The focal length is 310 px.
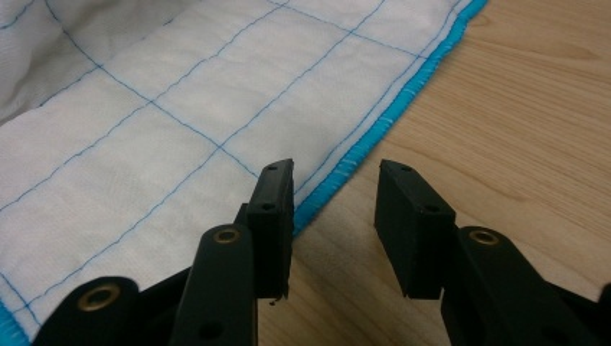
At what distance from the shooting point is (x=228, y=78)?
0.15 m

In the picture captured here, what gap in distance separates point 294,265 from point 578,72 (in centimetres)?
15.7

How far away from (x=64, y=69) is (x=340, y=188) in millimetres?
162

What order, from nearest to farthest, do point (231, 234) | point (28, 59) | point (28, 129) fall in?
1. point (231, 234)
2. point (28, 129)
3. point (28, 59)

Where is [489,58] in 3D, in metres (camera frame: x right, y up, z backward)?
(0.090, 0.056, -0.153)

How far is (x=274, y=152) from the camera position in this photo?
0.13 meters

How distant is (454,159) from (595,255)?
0.177ft

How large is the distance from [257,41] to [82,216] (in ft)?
0.39

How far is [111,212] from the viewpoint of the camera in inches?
4.80

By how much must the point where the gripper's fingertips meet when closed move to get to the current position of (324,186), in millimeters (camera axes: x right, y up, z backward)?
(-1, 1, -9)

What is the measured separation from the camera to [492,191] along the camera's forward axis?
0.12m

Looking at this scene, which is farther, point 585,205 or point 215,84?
point 215,84

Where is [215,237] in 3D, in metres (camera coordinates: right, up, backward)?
(-0.019, -0.014, -0.066)

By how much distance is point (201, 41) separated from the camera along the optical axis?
17.1 centimetres

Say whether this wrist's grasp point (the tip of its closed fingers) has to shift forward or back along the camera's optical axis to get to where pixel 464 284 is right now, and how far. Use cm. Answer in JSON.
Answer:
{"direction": "back", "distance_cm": 5.1}

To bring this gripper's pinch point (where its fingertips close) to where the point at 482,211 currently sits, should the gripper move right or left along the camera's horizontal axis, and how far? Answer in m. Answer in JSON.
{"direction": "right", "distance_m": 0.056}

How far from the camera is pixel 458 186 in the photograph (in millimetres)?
119

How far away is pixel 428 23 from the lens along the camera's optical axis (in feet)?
0.55

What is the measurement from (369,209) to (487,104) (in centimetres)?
7.5

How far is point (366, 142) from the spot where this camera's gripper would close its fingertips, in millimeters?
31

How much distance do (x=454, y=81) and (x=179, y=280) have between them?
5.60 inches

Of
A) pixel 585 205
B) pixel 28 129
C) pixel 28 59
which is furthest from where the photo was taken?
pixel 28 59

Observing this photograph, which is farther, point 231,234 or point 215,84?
point 215,84

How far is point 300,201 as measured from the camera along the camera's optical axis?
0.12 metres

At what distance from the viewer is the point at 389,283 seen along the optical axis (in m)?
0.10

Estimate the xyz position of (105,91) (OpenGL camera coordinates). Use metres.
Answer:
(-0.100, 0.041, -0.156)

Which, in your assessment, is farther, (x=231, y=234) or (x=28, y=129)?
(x=28, y=129)
